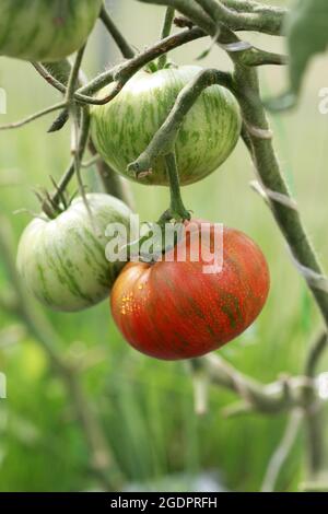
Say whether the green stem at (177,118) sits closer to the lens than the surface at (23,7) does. No.
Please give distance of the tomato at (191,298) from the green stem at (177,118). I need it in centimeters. Around 9.2 cm.
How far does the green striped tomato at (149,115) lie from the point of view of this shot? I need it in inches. Around 20.8 in.
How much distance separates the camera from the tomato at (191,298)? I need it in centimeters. Around 55.3 cm.
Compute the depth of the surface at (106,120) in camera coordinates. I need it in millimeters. Around 538 mm.
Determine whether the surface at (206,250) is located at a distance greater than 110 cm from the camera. No.
